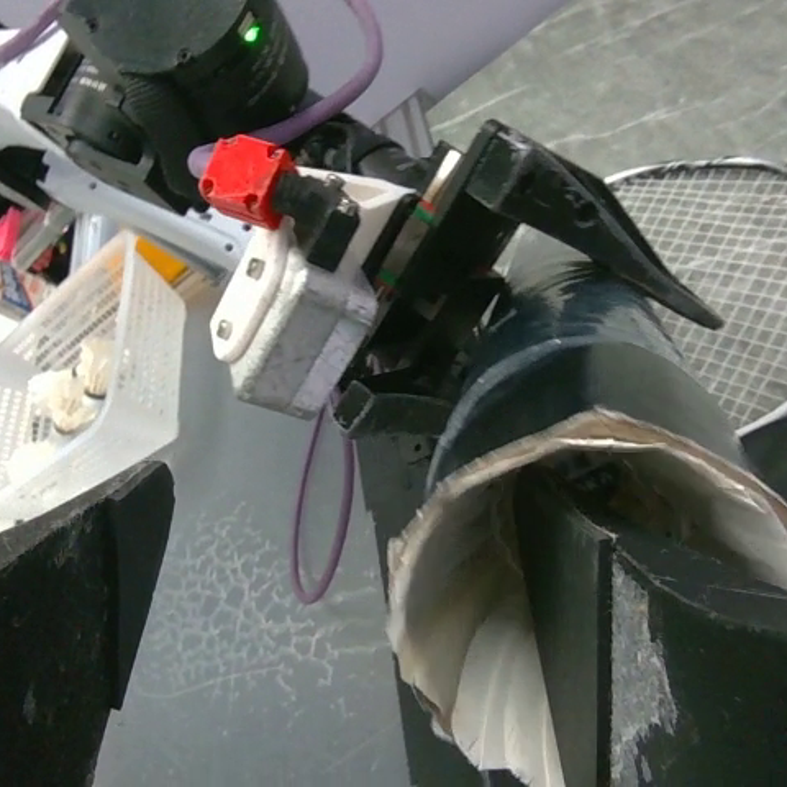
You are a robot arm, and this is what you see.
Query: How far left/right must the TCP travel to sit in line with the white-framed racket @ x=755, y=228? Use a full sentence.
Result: Measured left/right from the fingertips, the white-framed racket @ x=755, y=228 sits 23.9 cm right.
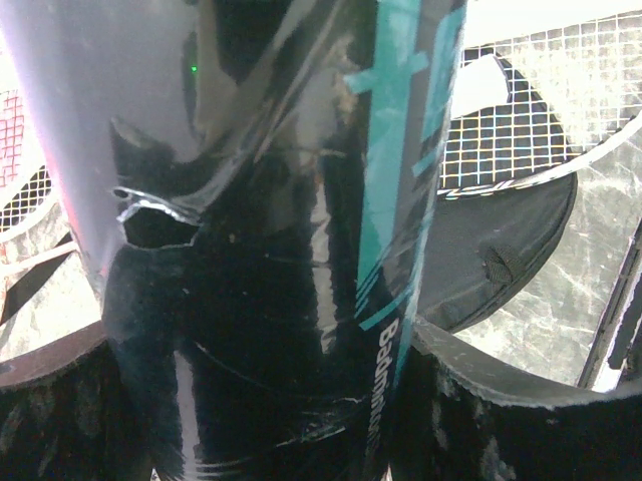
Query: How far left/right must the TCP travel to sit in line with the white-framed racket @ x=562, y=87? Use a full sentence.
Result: Measured left/right from the fingertips, the white-framed racket @ x=562, y=87 sits 17.8 cm right.
